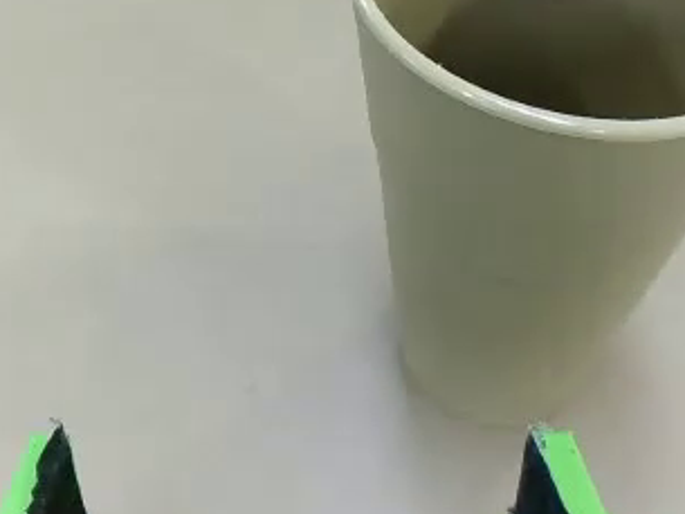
**Question:** How far would I have to move to get from pixel (609, 167) to pixel (140, 144) in a straight line? Use millimetres.
**Answer:** The actual distance between pixel (609, 167) and pixel (140, 144) is close to 239 mm.

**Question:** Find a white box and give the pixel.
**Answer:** I can't spot any white box.

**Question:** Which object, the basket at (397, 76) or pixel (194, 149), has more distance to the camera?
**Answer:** This photo doesn't show any basket.

**Question:** what is distance of the cup at (567, 120) to the camera
Use millimetres.
**Answer:** The distance from the camera to the cup at (567, 120) comes out to 121 mm.

**Question:** Given pixel (490, 180) and pixel (551, 366), return the one farther from the camera.
**Answer:** Given pixel (490, 180) and pixel (551, 366), the farther one from the lens is pixel (551, 366).

